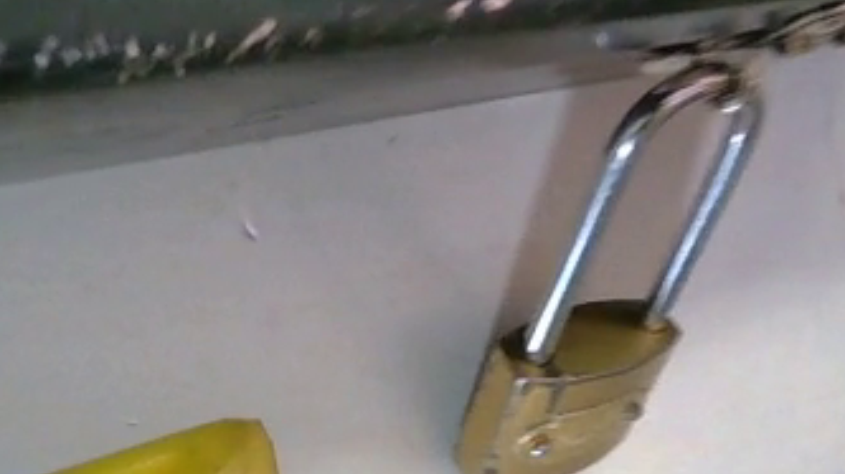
Going by the photo, to move the padlock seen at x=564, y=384 to where the silver U-shaped shackle is, would you go right or left?

right

If the silver U-shaped shackle were slid to the padlock, which way would it move in the image, down or up?

down

